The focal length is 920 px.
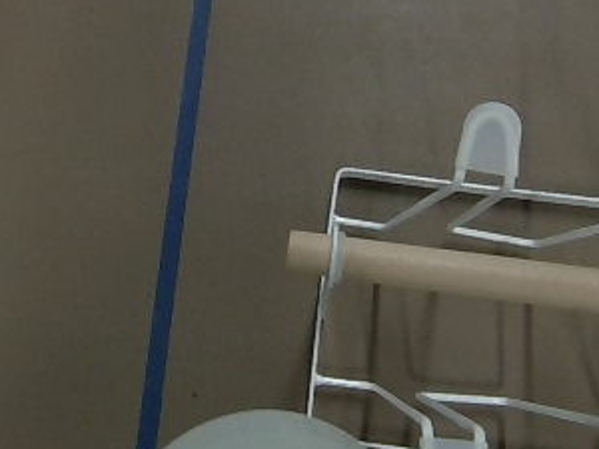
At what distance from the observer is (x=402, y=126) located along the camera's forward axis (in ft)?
1.579

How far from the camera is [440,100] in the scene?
0.483m

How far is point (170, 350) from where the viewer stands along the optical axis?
463mm

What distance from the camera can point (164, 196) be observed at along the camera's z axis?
1.565ft

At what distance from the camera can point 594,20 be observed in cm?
48.9

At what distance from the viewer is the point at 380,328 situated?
0.462 m

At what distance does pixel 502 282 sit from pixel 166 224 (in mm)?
224

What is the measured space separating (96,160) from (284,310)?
0.414ft

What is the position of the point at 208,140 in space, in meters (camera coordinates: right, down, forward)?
(-0.048, -0.044, 0.482)

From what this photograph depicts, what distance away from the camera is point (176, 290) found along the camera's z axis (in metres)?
0.468

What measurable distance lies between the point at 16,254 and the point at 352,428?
19.0 cm

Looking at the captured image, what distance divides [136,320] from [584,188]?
0.765 feet

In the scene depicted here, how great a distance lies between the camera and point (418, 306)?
18.26 inches

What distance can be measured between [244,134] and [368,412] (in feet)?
0.497

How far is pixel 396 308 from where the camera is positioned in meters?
0.464

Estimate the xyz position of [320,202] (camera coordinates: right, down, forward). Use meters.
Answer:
(0.010, -0.011, 0.475)

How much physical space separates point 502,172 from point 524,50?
190 millimetres

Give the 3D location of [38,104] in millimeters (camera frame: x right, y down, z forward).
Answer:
(-141, -64, 487)
